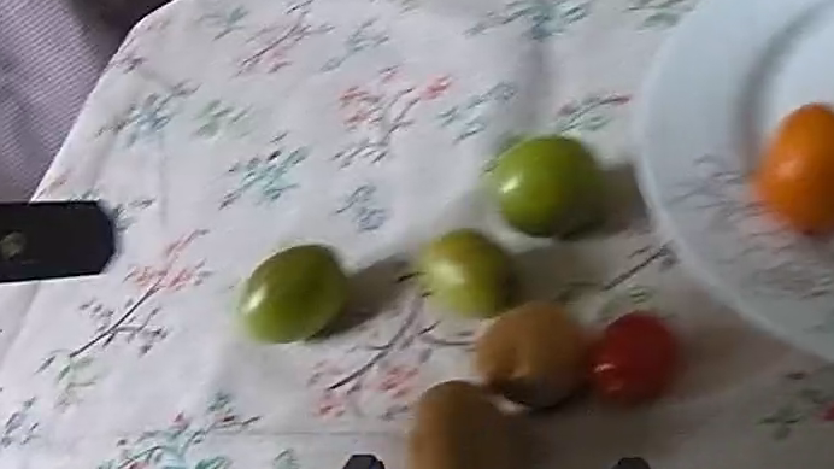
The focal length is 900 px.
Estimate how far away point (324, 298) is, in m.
0.27
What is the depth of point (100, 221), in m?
0.21
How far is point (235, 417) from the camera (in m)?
0.27
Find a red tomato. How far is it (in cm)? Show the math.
Location: (634, 357)
Edges: (635, 312), (635, 403)
Apparent size = 403 - 312 = 91 px
True size: about 2.2 cm
Distance = focal length * true size / apparent size = 900 * 2.2 / 91 = 21.8 cm
